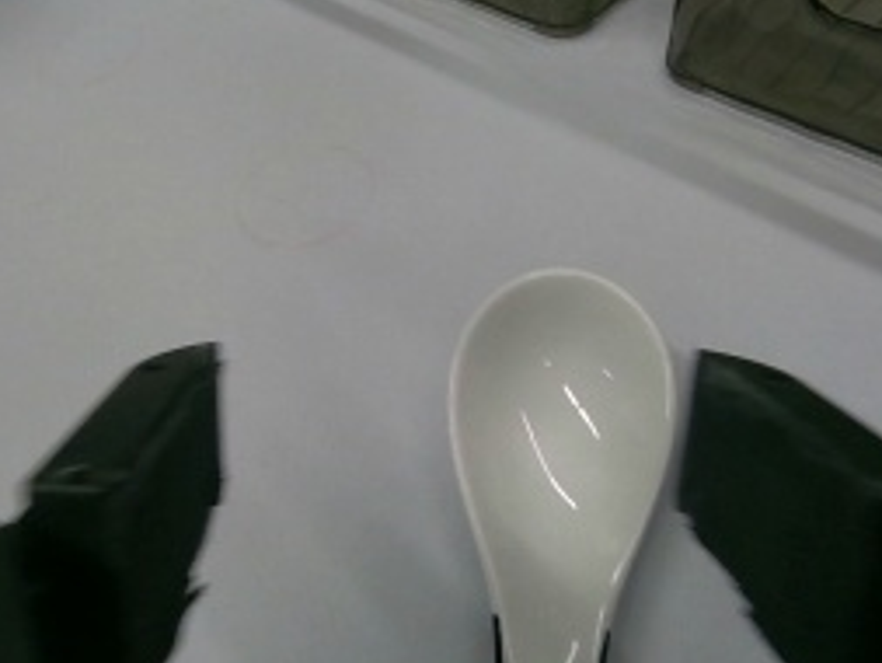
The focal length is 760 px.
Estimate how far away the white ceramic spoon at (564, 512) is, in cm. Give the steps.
Actual size ≈ 3.4 cm
Edges: (468, 512), (650, 512)
Size in pixels = 650 − 468 = 182 px
Depth = focal length × actual size / size in pixels = 760 × 3.4 / 182 = 14.2 cm
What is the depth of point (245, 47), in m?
0.256
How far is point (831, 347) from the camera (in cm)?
15.7
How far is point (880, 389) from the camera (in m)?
0.149
